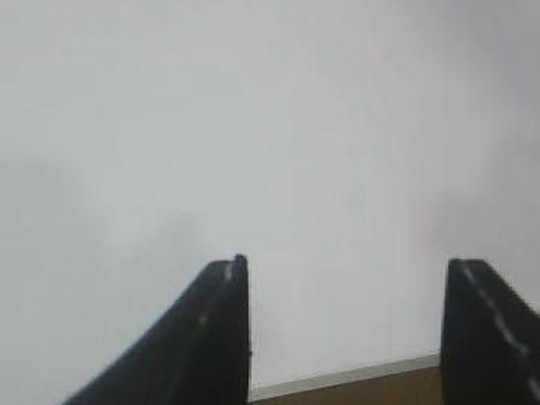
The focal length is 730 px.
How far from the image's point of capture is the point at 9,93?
1.363 feet

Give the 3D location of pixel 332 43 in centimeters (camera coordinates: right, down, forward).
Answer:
(3.5, -9.1, 41.1)

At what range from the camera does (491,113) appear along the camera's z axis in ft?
1.23

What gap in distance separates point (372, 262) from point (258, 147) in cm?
8.7

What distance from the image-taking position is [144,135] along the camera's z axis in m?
0.39

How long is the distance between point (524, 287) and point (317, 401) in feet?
0.35

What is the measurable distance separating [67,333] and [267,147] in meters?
0.13

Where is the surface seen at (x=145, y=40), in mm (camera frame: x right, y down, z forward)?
(-73, -95, 426)

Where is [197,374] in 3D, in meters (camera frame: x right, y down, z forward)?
(-0.010, 0.023, 0.104)

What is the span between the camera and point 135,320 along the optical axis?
13.36 inches

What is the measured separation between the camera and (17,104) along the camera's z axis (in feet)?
1.35

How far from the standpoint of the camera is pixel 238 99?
15.61 inches

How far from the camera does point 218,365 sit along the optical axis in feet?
0.38

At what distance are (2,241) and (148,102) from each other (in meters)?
0.10

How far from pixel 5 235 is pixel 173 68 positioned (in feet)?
0.41

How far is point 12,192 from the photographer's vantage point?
381 mm

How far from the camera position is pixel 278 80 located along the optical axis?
0.40 meters

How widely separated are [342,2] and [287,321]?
0.20 m
